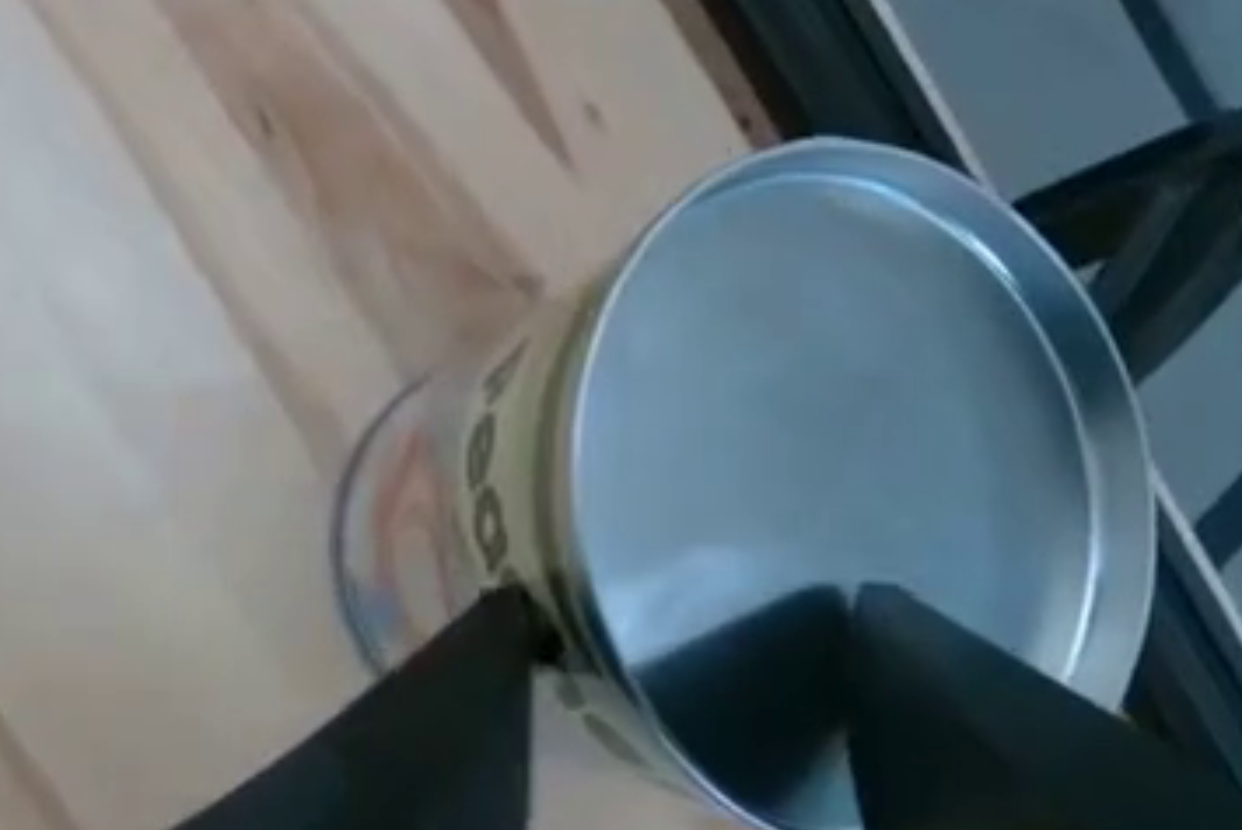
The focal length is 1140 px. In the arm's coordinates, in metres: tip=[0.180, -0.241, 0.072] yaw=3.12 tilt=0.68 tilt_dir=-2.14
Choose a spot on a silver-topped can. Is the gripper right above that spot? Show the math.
Silver-topped can: pixel (848, 478)
Spot straight below the gripper: (683, 640)
Gap right in the picture ~ 0.020 m
Gap up in the picture ~ 0.017 m
Picture right, in the arm's axes = (cos(yaw), sin(yaw)) = (cos(3.12), sin(3.12)) = (-1.000, 0.022)
Picture up, in the arm's axes = (-sin(yaw), cos(yaw)) = (-0.022, -1.000)
Move = gap right * picture right + gap up * picture up = 0.020 * (-1.000, 0.022) + 0.017 * (-0.022, -1.000) = (-0.020, -0.017) m
Target = tip + move = (0.180, -0.241) + (-0.020, -0.017) = (0.160, -0.258) m
Length of the move = sqrt((-0.020)**2 + (-0.017)**2) = 0.026 m
Lined up (within 0.02 m)? 0.026 >= 0.02, so no
